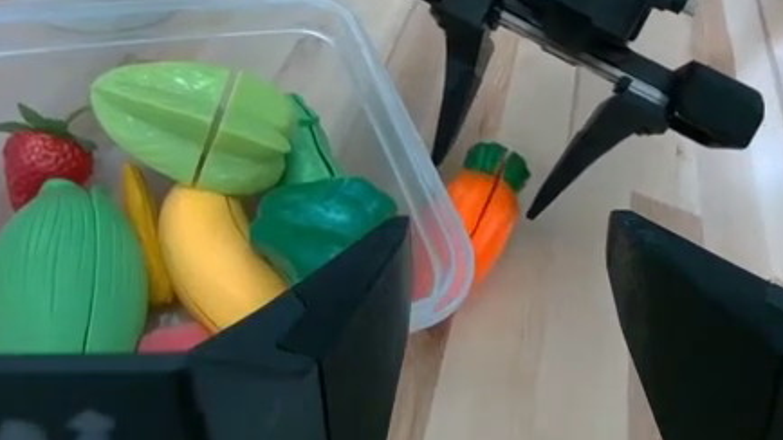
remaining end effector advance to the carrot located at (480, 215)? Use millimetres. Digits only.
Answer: 140
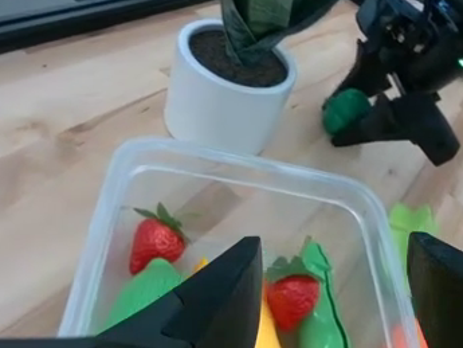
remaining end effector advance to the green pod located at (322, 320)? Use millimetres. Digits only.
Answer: 117
